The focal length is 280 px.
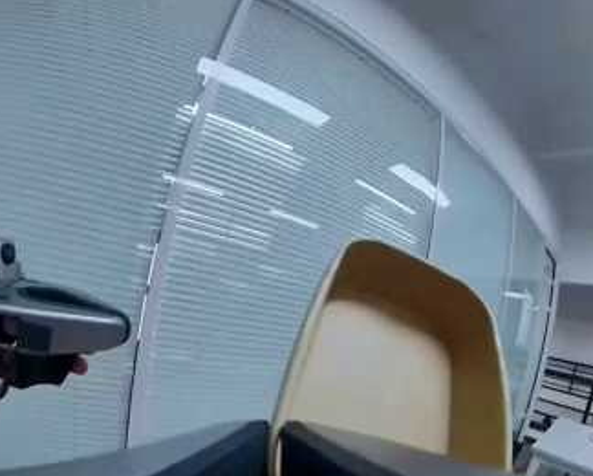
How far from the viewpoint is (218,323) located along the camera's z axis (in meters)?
0.77

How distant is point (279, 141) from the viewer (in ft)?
2.99

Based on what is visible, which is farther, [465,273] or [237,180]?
[465,273]

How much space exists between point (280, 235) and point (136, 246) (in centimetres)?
43.9

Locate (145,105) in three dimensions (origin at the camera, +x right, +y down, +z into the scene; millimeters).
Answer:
(-424, -398, 710)

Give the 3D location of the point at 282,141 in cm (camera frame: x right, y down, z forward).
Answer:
(-4.3, -32.2, 91.7)

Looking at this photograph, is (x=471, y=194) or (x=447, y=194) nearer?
(x=447, y=194)

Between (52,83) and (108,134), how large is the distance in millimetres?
245

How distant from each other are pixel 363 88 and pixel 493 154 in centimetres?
123.6

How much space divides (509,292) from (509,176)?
0.89 m

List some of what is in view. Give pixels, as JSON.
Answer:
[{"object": "container", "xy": [403, 368]}]

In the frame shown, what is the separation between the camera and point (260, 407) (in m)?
0.82

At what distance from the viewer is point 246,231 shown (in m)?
0.83

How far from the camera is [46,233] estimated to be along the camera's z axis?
55.9 cm

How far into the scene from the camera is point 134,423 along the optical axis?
595 mm

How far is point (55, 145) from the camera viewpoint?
0.58 meters

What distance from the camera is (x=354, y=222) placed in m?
1.05

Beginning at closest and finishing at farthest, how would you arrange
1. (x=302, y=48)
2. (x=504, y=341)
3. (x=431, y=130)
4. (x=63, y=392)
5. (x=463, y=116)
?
(x=63, y=392) < (x=302, y=48) < (x=431, y=130) < (x=463, y=116) < (x=504, y=341)
